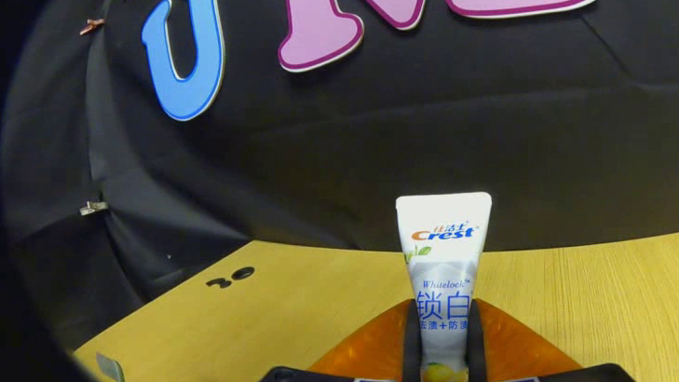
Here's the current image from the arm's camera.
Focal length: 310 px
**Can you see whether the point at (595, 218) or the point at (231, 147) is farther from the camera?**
point at (231, 147)

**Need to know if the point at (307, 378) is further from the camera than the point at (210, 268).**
no

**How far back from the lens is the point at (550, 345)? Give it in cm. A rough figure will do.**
8

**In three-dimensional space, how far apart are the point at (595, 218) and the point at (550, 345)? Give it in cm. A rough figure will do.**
29

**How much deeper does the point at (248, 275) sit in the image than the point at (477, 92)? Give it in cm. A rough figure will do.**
31

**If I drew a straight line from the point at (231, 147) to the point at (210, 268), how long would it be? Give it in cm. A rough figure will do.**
35

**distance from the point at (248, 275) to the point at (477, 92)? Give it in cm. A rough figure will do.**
54

